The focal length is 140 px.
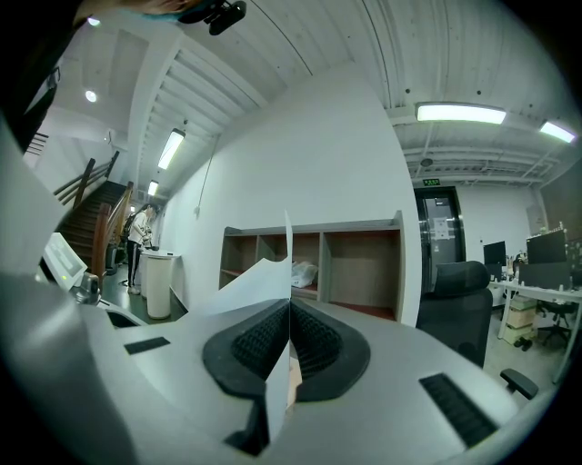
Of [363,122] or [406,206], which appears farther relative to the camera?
[363,122]

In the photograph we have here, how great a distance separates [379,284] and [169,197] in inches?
207.19

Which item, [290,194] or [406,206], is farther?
[290,194]

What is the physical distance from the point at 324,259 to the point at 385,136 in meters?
0.650

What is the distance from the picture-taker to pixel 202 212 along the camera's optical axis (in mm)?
1472

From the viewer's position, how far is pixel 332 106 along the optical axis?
2.320 ft

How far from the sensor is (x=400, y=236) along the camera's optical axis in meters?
0.333

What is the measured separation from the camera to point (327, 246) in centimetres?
50.1

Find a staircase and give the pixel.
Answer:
(91, 223)

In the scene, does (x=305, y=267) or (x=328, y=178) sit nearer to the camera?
(x=305, y=267)

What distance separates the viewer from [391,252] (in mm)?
434

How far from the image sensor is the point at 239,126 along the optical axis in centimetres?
143.3

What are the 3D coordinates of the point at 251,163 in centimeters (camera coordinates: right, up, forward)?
(-31.8, 56.3, 105.6)

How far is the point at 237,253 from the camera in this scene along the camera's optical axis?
88.0 cm

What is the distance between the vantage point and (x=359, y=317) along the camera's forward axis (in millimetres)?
69

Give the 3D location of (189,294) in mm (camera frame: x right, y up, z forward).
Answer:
(-1218, -774, 1369)

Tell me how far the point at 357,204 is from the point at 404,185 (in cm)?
20.9

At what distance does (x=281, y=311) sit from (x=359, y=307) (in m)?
0.491
